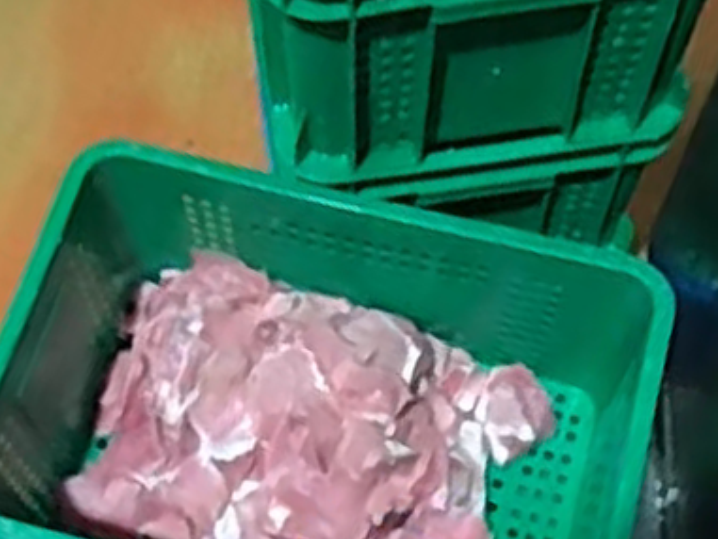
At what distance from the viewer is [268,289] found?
1.232 meters

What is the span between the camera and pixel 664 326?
1.023 metres

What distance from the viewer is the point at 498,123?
1.110 m

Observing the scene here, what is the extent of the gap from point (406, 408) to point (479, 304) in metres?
0.131

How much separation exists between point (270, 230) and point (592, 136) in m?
0.306

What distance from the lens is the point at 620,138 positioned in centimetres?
113.8

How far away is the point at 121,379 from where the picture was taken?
1263mm

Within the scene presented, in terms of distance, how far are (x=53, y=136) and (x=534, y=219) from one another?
84.7cm

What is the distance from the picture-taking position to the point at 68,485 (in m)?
1.215

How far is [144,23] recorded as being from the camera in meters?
1.861

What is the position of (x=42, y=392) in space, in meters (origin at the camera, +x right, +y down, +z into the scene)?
(-0.298, 0.116, 1.169)

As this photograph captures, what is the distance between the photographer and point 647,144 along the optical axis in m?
1.146

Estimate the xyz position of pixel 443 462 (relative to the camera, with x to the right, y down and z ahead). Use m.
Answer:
(0.079, 0.181, 1.170)

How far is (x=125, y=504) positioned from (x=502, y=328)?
1.329 feet

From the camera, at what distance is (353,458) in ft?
3.669

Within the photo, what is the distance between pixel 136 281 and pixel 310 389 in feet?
0.898

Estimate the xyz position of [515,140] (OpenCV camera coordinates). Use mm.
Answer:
(139, -115, 1139)

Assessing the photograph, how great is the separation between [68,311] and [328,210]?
0.899 ft
